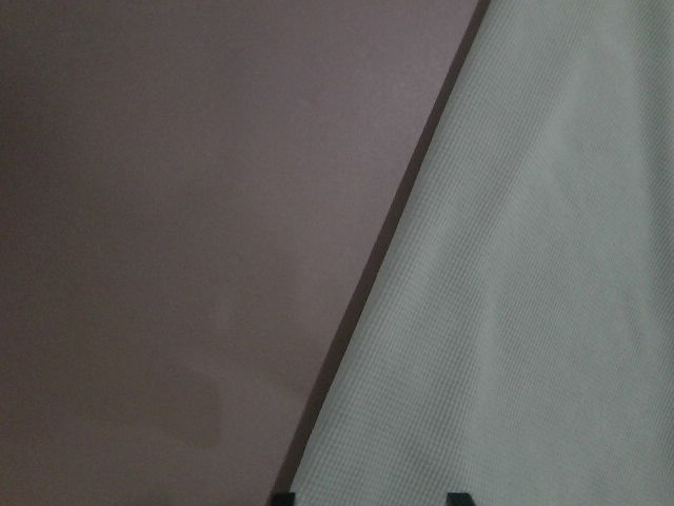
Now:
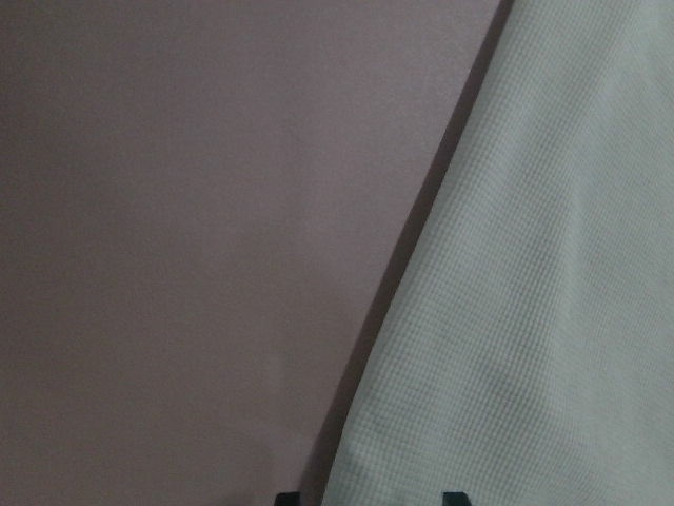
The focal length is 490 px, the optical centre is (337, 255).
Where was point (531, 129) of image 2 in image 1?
[448, 242]
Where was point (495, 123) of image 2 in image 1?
[416, 240]
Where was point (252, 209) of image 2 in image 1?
[203, 328]
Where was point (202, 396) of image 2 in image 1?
[159, 492]
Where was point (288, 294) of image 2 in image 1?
[234, 398]
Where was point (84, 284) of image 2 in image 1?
[58, 402]
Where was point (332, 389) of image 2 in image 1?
[274, 478]
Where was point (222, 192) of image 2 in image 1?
[178, 316]
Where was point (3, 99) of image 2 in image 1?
out of view
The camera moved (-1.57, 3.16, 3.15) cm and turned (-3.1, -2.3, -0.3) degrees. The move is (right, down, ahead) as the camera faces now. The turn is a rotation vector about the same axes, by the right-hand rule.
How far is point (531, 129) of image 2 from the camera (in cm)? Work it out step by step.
In image 1: (448, 242)
Lens distortion: small
Without the rotation = (448, 242) rotated by (3.1, 2.3, 0.3) degrees = (469, 216)
Shift in y = 216 − 129 = 87 px
Pixels from centre = 216 − 255 = -39 px
Depth = (focal length × move down − pixels from centre × move ahead) ÷ shift = (490 × 3.16 − (-39) × 3.15) ÷ 87 = (1548.4 − (-122.85)) ÷ 87 = 1671.25 ÷ 87 = 19.2 cm
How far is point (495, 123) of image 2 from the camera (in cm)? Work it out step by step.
In image 1: (416, 240)
Lens distortion: small
Without the rotation = (416, 240) rotated by (3.1, 2.3, 0.3) degrees = (437, 214)
Shift in y = 214 − 123 = 91 px
Pixels from centre = 214 − 255 = -41 px
Depth = (focal length × move down − pixels from centre × move ahead) ÷ shift = (490 × 3.16 − (-41) × 3.15) ÷ 91 = (1548.4 − (-129.15)) ÷ 91 = 1677.55 ÷ 91 = 18.4 cm
